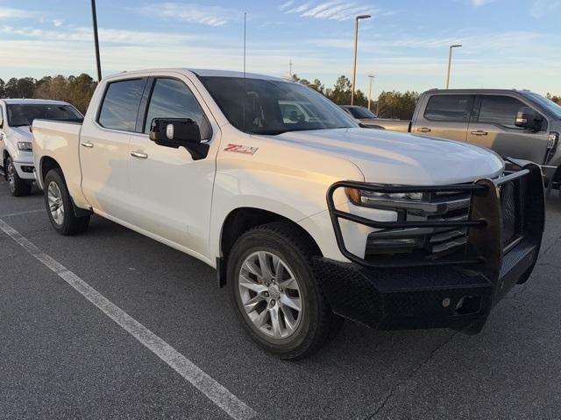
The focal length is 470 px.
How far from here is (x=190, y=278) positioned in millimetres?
4305

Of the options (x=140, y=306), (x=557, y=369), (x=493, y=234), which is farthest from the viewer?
(x=140, y=306)

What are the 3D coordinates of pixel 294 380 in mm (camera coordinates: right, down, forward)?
(85, 1007, 2760)

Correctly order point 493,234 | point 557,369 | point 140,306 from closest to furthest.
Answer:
point 493,234, point 557,369, point 140,306

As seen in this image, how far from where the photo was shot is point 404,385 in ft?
8.93

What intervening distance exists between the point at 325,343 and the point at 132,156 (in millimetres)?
2303

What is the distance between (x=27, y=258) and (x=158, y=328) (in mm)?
2306

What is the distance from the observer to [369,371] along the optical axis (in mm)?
2859

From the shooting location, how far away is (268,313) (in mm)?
3025

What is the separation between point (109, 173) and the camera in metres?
4.38

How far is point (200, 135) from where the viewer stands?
10.5 ft

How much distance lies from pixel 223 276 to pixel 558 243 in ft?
14.1

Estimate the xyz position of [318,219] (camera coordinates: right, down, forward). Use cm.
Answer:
(21, 5, 252)

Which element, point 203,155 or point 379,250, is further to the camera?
point 203,155

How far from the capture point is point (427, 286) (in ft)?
7.70

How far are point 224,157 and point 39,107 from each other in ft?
25.5

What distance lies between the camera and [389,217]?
2.44 meters

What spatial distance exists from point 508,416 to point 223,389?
5.04ft

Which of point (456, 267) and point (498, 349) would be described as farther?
point (498, 349)

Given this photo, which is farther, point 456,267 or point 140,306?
point 140,306

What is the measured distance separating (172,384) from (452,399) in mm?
1586

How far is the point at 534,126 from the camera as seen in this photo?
7469mm

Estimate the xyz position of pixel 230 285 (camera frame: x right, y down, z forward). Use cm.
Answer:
(-34, 52, 319)
